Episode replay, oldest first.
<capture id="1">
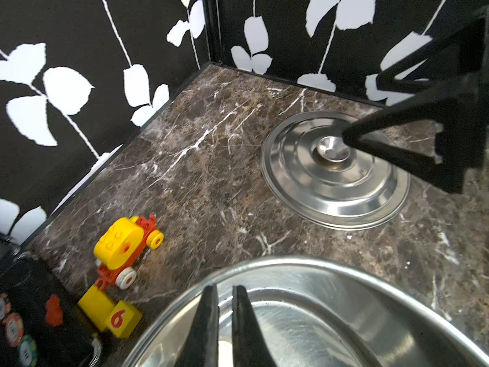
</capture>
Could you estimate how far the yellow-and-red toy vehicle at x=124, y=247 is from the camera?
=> 278 mm
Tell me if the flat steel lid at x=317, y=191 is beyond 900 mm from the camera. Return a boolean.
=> false
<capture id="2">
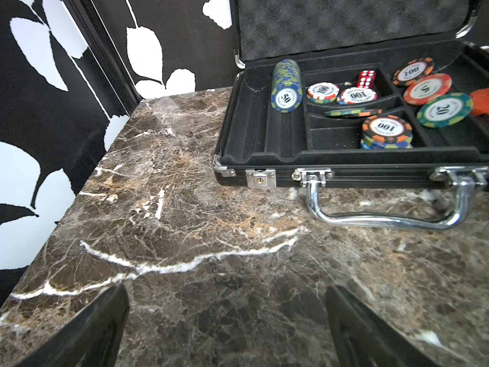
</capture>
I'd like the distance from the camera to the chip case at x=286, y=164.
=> 193 mm
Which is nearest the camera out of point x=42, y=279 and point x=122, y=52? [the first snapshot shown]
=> point x=42, y=279
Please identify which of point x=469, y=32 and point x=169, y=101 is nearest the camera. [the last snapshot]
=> point x=469, y=32
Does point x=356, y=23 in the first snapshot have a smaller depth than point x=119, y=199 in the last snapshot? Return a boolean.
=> false
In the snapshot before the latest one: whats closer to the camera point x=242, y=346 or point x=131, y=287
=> point x=242, y=346
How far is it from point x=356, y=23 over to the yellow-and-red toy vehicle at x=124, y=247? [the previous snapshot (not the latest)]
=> 621 mm
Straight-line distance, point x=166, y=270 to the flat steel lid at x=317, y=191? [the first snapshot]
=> 281 mm
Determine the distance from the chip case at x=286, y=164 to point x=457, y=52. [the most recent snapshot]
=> 274 mm
